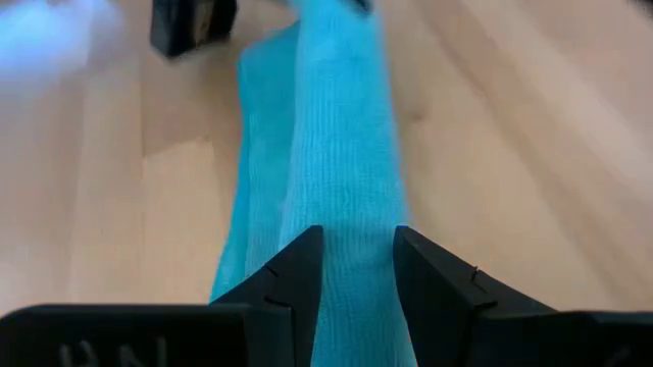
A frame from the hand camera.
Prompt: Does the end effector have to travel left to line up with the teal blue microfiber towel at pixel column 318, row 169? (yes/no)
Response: Yes

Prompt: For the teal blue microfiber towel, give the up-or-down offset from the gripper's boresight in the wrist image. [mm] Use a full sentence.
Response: In the end effector frame, the vertical misalignment between the approach axis and the teal blue microfiber towel is 19 millimeters up.

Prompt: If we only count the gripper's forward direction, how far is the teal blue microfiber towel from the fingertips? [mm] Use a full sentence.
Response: The axial distance from the jaws to the teal blue microfiber towel is 23 millimeters.

